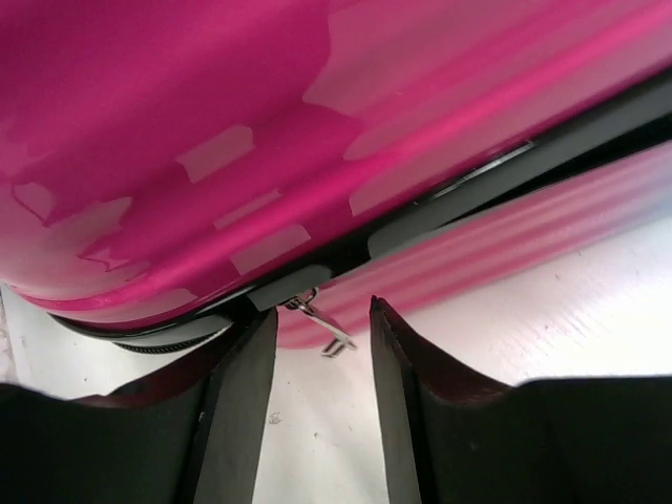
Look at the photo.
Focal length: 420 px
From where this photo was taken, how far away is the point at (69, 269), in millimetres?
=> 98 mm
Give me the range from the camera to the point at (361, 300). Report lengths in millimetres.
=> 192 mm
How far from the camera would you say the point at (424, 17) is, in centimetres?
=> 7 cm
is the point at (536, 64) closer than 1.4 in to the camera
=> No
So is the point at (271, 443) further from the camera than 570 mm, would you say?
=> No
